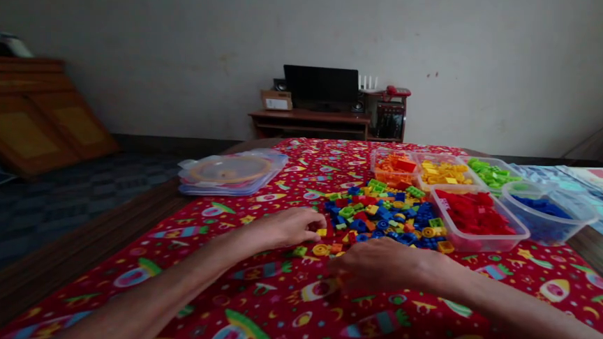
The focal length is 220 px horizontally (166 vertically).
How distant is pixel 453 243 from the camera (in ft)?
0.91

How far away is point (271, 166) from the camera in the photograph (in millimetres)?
583

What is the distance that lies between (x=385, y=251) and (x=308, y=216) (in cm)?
14.4

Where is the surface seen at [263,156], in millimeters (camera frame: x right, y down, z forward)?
(-87, -44, 630)

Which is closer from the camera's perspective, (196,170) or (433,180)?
(433,180)

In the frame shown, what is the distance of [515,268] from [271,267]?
354 mm

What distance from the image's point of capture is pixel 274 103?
1670 mm

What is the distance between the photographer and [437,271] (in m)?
0.17

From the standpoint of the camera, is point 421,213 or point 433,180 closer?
point 421,213

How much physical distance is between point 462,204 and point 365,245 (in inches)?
8.32

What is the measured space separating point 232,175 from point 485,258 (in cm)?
52.7

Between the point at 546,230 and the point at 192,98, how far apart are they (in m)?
2.53

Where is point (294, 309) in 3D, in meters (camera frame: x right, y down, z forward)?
(-0.008, 0.214, 0.263)

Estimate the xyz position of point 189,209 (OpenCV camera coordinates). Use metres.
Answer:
(-0.191, 0.100, 0.501)

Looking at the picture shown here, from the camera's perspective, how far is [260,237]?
0.939ft

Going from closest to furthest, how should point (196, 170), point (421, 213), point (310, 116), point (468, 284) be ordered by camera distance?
1. point (468, 284)
2. point (421, 213)
3. point (196, 170)
4. point (310, 116)

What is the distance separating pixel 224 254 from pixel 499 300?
0.27 meters

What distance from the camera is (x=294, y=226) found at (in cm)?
31.1

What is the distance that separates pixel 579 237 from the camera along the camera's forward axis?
0.803ft

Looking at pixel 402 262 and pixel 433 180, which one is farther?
pixel 433 180

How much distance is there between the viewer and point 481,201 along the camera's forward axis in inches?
12.54

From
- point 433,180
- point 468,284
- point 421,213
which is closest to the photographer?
point 468,284

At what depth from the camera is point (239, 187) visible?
0.53 m
